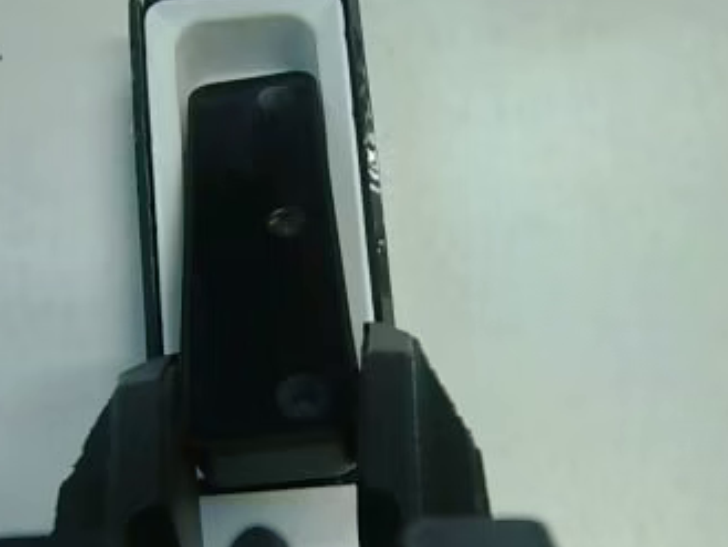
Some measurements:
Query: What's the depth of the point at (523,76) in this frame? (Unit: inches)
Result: 7 inches
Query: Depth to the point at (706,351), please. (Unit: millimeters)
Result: 158 millimeters
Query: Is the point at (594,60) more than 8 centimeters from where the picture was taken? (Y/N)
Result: Y
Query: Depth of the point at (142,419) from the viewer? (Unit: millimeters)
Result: 89 millimeters
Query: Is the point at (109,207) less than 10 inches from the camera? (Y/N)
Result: Y
